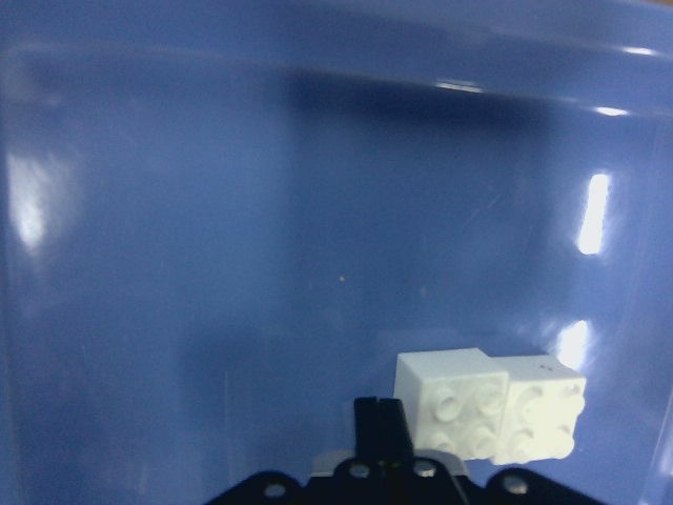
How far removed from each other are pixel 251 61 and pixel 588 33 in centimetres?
9.1

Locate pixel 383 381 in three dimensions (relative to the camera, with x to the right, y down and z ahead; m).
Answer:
(0.015, 0.045, 0.172)

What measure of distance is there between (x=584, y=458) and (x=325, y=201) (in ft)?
0.55

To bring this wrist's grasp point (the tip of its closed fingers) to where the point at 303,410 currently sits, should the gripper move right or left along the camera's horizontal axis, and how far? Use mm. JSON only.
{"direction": "left", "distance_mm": 25}

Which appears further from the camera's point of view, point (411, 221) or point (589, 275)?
point (589, 275)

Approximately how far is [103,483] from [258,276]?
0.264 ft

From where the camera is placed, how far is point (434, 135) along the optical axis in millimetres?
155

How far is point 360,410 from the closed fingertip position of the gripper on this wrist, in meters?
0.02

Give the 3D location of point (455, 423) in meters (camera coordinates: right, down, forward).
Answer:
(0.038, 0.055, 0.158)

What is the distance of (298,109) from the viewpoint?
0.461 ft

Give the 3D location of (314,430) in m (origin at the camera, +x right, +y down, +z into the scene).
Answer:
(-0.008, 0.061, 0.169)

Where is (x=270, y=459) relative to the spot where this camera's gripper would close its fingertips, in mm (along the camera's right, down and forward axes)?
(-36, 12, 6)

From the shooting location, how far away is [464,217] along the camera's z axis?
165mm

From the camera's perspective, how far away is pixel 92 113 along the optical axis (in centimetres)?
12.5

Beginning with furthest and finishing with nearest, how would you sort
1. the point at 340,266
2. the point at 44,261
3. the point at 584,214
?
the point at 584,214 → the point at 340,266 → the point at 44,261

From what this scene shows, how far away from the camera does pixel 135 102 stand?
0.419 ft

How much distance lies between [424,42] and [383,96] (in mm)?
22

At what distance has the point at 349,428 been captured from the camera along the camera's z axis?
17.3 cm

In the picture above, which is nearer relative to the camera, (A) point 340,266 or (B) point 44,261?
(B) point 44,261

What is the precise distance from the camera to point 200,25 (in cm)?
11.7

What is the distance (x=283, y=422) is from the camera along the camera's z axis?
0.539ft

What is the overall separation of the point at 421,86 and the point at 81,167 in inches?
3.90

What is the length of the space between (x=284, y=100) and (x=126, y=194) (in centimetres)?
5.1

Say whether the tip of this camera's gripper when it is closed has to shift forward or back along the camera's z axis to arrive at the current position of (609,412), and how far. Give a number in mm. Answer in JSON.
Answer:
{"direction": "forward", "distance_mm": 50}

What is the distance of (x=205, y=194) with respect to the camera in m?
0.14

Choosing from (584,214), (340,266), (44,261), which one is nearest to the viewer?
(44,261)
